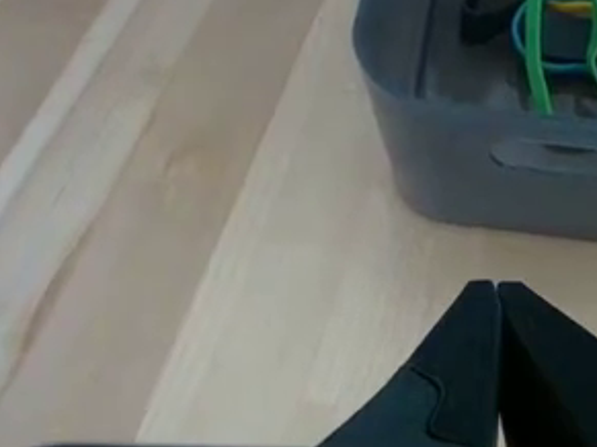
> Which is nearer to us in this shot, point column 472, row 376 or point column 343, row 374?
Point column 472, row 376
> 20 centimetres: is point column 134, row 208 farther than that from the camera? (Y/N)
Y
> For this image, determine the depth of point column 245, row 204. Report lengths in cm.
24.9 centimetres
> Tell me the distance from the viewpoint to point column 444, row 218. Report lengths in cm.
22.8 centimetres
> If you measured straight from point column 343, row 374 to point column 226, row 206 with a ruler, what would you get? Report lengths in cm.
7.6 centimetres
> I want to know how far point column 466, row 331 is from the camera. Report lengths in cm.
8.3 centimetres
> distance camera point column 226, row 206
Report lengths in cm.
25.0 centimetres
